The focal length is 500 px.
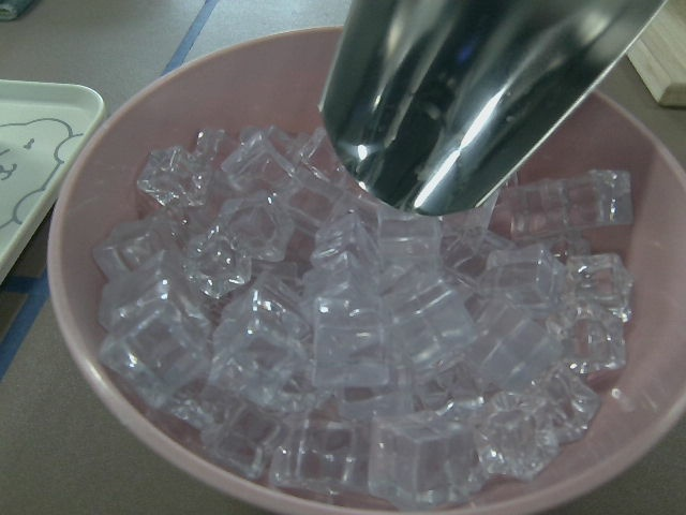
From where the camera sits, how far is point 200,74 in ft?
0.679

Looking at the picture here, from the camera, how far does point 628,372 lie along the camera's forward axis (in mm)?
154

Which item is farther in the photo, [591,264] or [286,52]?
[286,52]

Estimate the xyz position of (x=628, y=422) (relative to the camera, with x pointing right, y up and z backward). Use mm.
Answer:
(77, -44, -134)

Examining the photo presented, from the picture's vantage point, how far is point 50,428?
0.204 metres

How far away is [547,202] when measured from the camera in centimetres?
20.1

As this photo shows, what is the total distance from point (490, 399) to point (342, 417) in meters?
0.048

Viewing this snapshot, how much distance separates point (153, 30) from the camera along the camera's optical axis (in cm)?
40.5

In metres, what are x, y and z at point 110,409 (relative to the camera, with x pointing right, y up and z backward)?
(-0.057, -0.037, -0.123)

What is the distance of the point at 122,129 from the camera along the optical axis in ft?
0.618

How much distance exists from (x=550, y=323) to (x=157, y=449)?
0.430 feet

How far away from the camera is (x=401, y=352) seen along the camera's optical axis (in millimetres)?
171

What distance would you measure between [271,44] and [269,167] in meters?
0.054

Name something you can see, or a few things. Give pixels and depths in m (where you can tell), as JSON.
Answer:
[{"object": "ice", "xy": [343, 354]}, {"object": "scoop", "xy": [472, 98], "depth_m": 0.144}]

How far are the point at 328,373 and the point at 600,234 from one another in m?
0.116

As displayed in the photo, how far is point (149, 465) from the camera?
0.643 ft

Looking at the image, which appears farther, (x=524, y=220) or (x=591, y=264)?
(x=524, y=220)
